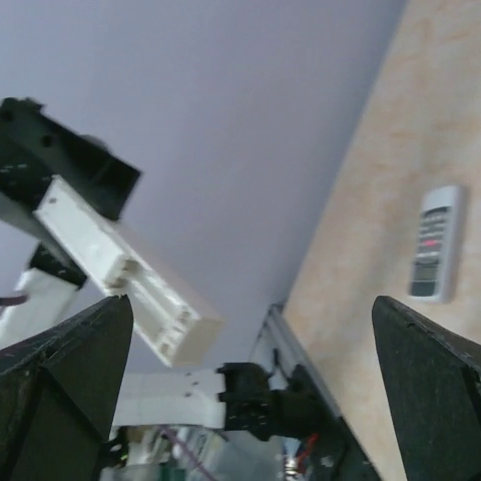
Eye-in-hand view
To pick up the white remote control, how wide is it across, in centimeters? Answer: 4.6 centimeters
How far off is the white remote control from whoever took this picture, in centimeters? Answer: 48.0 centimeters
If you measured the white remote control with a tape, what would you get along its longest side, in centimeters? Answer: 13.2 centimeters
